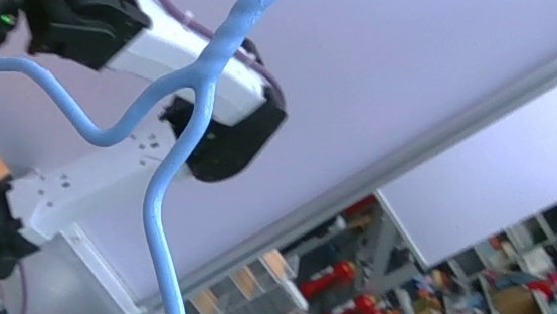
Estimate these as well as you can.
Q: Depth of the surface at (538, 229) from the viewer?
a) 1.873 meters b) 6.061 meters c) 3.370 meters d) 1.042 meters
A: b
Q: distance camera the surface at (10, 237)
a) 0.178 meters b) 0.663 meters c) 0.344 meters
A: b
Q: What's the distance to the surface at (393, 262) from the camera position?
a) 2.714 meters b) 4.438 meters c) 1.660 meters
A: b
